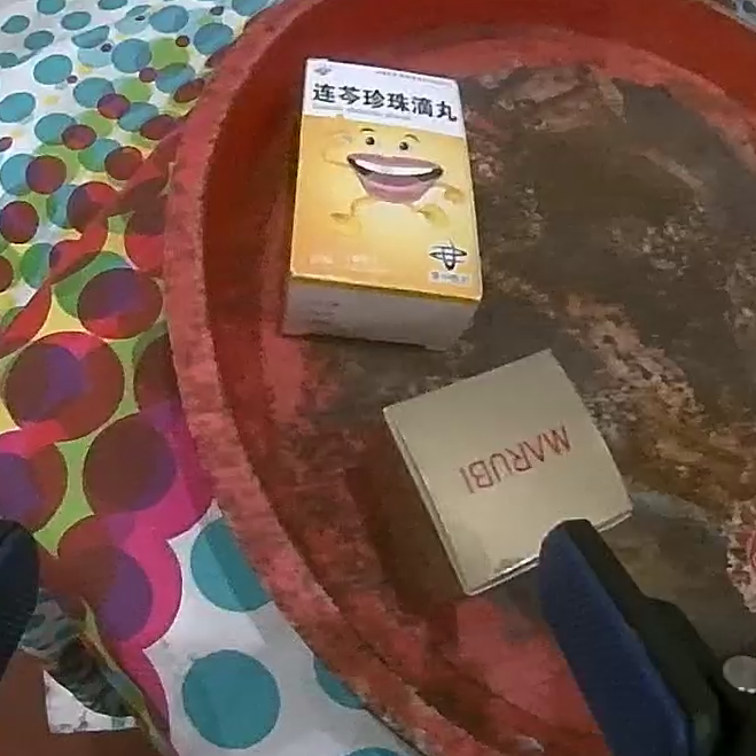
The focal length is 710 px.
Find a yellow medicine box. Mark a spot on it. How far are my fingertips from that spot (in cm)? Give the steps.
Where the fingertips would meet: at (287, 522), depth ≈ 13.1 cm
Yellow medicine box: at (384, 202), depth ≈ 18.8 cm
Ahead = object depth - fingertip depth = 18.8 - 13.1 = 5.7 cm
Right of the fingertips ≈ 2.6 cm
Down from the fingertips ≈ -7.1 cm
Total distance = √(ahead² + right² + down²) = √(5.7² + 2.6² + (-7.1)²) = 9.5 cm
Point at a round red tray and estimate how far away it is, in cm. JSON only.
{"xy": [203, 294], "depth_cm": 16.2}
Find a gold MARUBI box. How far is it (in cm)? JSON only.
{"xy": [505, 472], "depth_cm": 13.9}
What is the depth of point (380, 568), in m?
0.17
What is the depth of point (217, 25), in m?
0.40
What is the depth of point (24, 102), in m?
0.37
